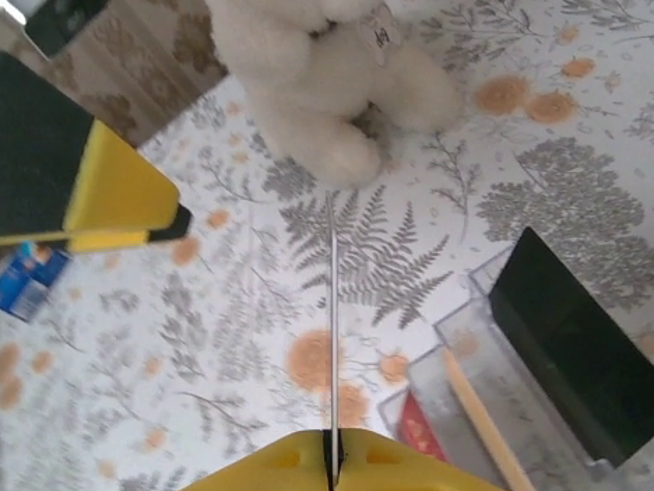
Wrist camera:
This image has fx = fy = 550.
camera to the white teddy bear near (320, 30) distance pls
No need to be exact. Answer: 14 in
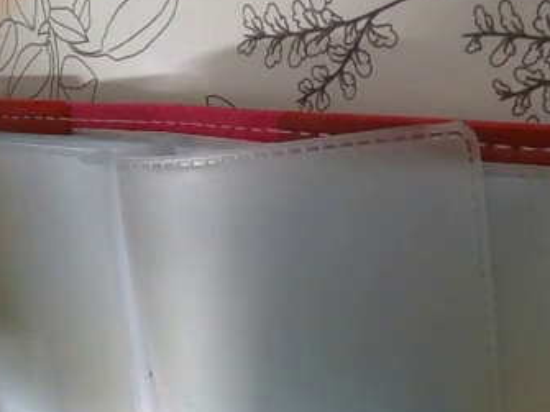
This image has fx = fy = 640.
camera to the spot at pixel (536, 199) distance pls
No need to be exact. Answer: 3 in
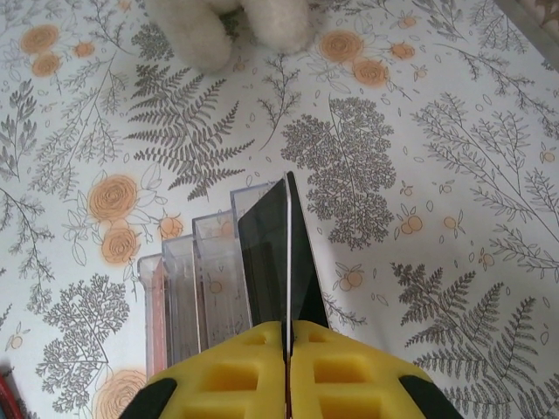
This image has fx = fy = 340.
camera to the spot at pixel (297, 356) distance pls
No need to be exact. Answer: 3 in
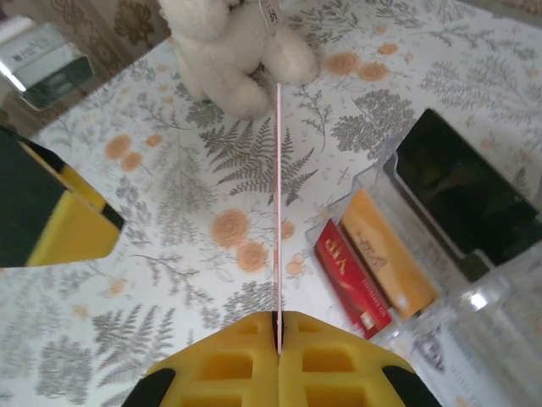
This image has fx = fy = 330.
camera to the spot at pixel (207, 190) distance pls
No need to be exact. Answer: 14 in
